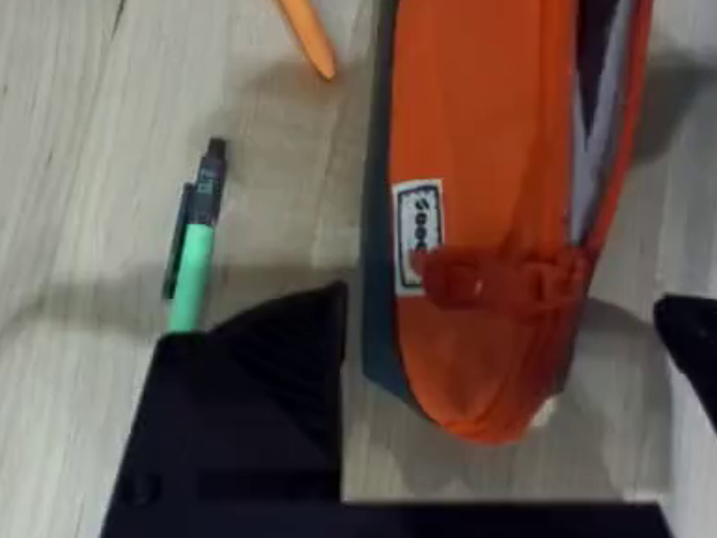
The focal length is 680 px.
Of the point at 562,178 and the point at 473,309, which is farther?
the point at 473,309

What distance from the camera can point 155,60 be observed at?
0.263 metres

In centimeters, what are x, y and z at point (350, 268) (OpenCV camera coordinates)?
(-0.3, 0.0, 26.0)

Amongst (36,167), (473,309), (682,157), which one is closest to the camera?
(473,309)

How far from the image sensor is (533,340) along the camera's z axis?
0.635 ft

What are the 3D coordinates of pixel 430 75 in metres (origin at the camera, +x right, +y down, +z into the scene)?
(0.023, -0.061, 0.217)

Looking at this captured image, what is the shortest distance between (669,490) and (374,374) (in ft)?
0.401

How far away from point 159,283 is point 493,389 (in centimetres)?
12.8

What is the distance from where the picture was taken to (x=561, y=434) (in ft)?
0.854

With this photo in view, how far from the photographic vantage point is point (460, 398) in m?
0.208

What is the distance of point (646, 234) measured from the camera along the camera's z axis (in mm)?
275

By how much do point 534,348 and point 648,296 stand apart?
0.104 meters

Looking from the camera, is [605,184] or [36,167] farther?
[36,167]

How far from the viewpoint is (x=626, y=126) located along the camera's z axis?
0.200 m

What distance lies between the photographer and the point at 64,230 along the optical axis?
25.1 centimetres

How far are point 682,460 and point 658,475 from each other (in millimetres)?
12

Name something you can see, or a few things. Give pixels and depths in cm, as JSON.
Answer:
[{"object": "light green pen", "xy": [191, 253], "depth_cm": 24.7}, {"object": "orange pen", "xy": [290, 0], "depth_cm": 26.4}]

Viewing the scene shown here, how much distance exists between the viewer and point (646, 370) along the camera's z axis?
267mm
